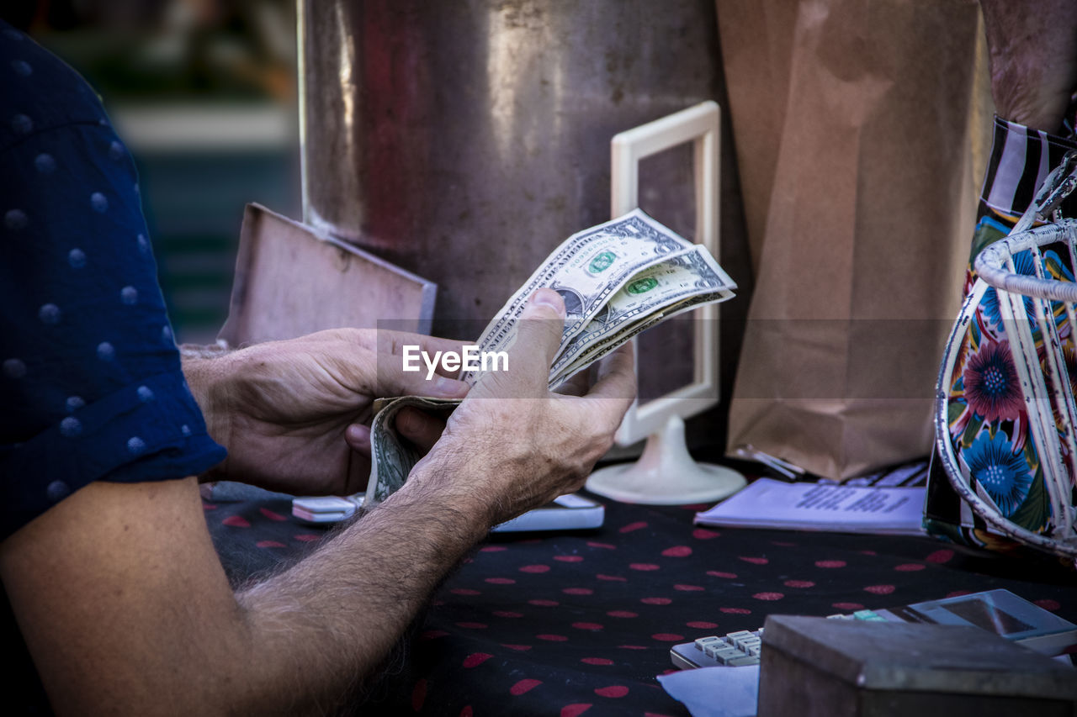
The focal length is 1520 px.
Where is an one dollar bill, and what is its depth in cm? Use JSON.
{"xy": [596, 318], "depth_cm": 60.2}
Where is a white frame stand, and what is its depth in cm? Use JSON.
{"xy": [700, 395], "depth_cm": 80.6}
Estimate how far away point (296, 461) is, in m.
0.630
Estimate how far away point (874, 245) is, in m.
0.749
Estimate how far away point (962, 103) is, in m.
0.737
